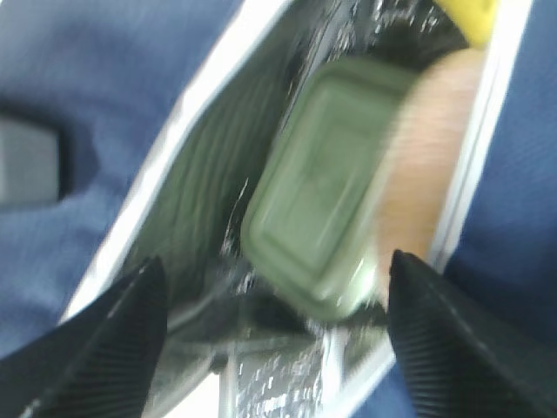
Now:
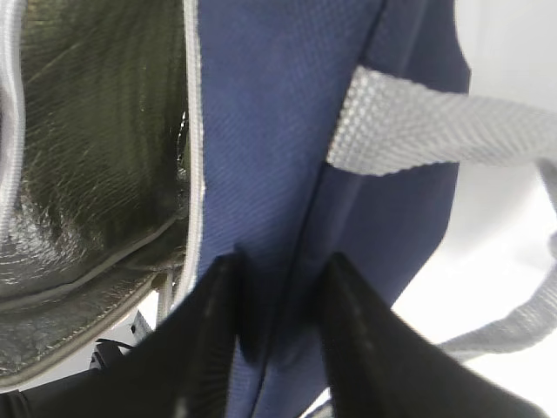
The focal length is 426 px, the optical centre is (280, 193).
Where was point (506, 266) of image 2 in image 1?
out of view
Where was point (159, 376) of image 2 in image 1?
on the gripper
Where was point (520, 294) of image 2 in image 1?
out of view
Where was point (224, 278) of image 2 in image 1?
on the gripper
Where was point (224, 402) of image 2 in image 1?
on the gripper
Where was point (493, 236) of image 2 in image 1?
out of view
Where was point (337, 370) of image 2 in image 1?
on the gripper
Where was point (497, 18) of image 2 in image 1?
out of view
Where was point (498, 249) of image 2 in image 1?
out of view
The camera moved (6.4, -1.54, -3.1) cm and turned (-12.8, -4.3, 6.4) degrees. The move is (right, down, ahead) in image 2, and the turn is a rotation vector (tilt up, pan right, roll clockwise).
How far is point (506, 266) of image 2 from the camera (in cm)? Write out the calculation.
Same point in image 1: out of view, so can't triangulate
Estimated depth ≈ 21.9 cm
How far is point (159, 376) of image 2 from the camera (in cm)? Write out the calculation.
Same point in image 1: it moves with the camera, so can't triangulate
Estimated depth ≈ 6.5 cm
